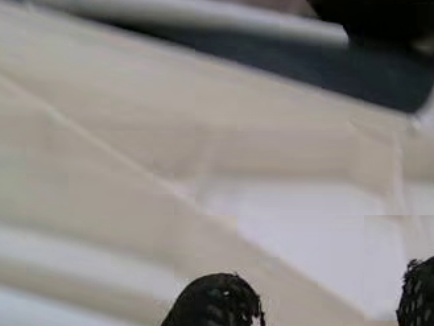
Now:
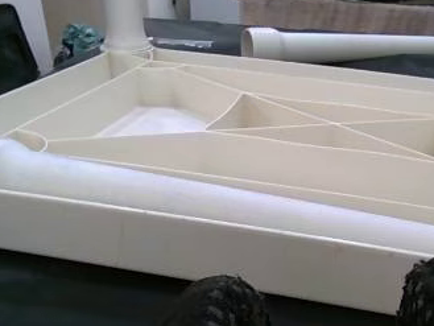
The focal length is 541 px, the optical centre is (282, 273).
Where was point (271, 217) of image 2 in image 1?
out of view
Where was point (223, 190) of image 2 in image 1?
out of view
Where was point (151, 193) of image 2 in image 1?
out of view
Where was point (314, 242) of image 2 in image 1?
out of view
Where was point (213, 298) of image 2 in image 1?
on the gripper
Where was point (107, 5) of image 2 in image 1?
out of view
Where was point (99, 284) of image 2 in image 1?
out of view
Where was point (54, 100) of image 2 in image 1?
out of view
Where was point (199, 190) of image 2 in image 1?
out of view
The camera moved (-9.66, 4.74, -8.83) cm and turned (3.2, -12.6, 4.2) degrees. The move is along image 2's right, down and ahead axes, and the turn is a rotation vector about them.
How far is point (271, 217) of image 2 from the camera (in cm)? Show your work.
Same point in image 1: out of view, so can't triangulate
Depth by eye ~ 25.5 cm
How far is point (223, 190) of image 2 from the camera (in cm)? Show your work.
Same point in image 1: out of view, so can't triangulate
Depth by eye ~ 26.9 cm
